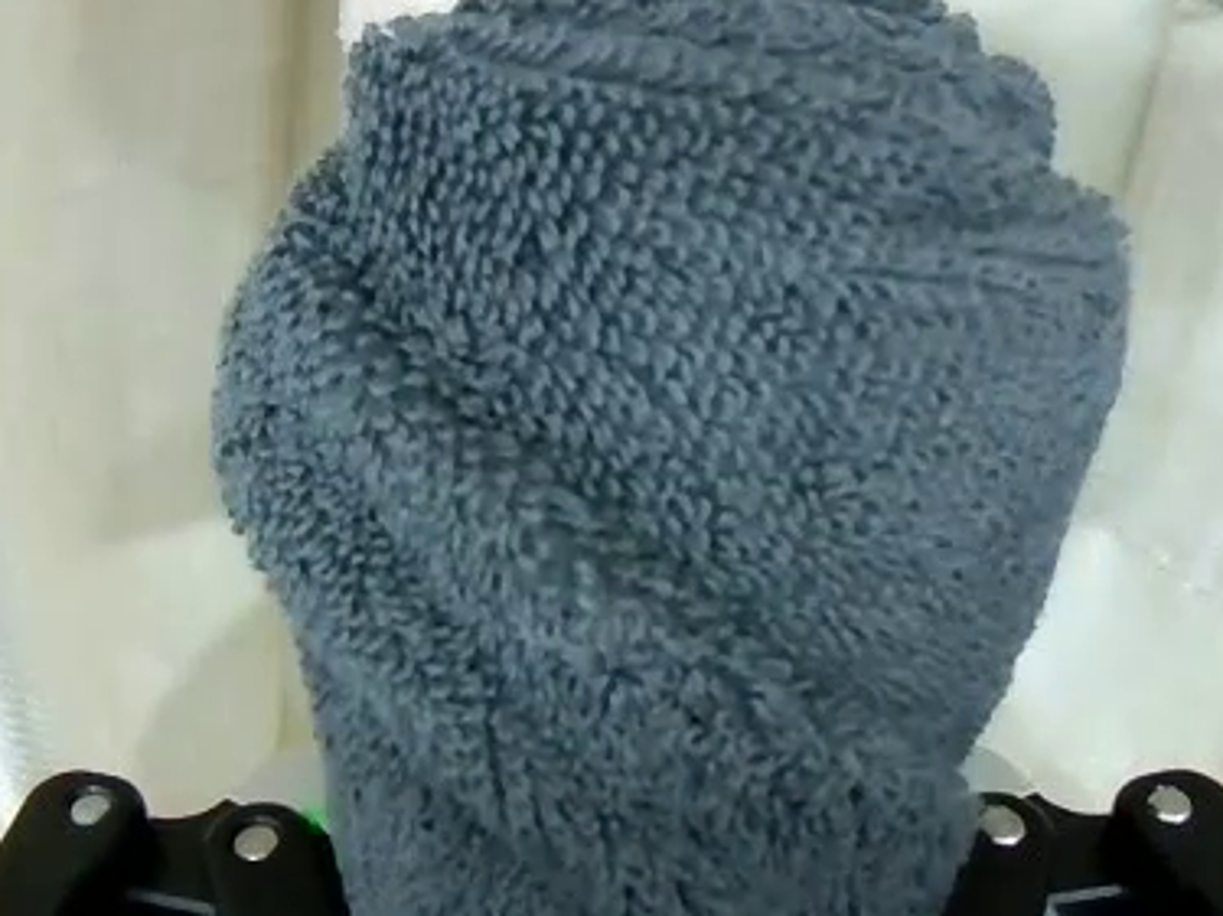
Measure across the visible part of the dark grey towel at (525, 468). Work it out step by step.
Real span ≈ 6.8 cm
Edges: (221, 370), (1028, 631)
Span in pixels = √((1028 − 221)² + (631 − 370)²) = 848 px
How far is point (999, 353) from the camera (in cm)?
8.4
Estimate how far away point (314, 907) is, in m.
0.092
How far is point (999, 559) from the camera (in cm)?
8.8
